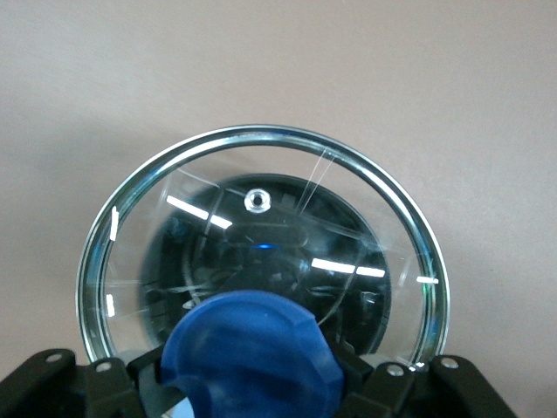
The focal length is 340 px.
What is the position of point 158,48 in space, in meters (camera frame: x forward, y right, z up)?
(0.286, -0.102, 0.136)

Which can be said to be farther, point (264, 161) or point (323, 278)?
point (264, 161)

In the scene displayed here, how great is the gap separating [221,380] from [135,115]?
0.812 feet

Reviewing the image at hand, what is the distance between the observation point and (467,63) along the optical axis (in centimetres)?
29.0

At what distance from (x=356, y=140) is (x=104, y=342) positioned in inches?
9.41

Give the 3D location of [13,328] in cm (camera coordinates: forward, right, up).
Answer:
(31.5, -24.7, -11.2)

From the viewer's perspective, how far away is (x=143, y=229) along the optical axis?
0.678ft

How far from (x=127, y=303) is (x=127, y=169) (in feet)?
0.46

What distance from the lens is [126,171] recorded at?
11.75 inches

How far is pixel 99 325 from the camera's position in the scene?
16.9 cm

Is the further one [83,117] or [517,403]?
[517,403]

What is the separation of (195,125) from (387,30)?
0.597 feet

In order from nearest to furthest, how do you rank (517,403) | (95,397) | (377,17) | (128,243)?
(95,397) < (128,243) < (377,17) < (517,403)

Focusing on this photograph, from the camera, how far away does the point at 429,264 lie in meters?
0.17

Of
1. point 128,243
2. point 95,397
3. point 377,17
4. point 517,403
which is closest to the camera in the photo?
point 95,397

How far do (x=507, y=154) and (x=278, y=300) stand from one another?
0.926 ft

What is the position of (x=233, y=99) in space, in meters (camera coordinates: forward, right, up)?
(0.292, -0.039, 0.095)

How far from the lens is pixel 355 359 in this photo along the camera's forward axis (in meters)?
0.11

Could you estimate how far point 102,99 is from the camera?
11.46 inches

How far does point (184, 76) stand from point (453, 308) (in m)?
0.32

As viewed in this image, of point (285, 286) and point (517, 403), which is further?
point (517, 403)

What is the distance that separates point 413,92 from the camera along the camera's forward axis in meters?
0.29

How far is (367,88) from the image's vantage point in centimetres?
29.2
